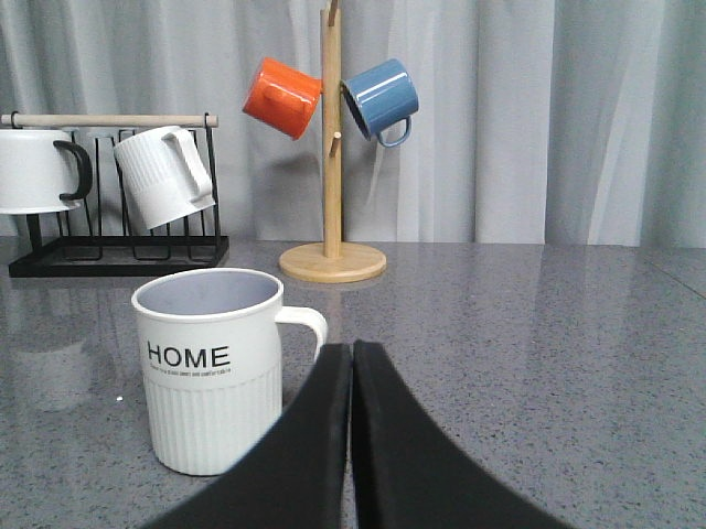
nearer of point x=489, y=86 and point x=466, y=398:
point x=466, y=398
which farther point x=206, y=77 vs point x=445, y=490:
point x=206, y=77
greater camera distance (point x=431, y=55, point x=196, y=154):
point x=431, y=55
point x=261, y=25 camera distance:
72.6 cm
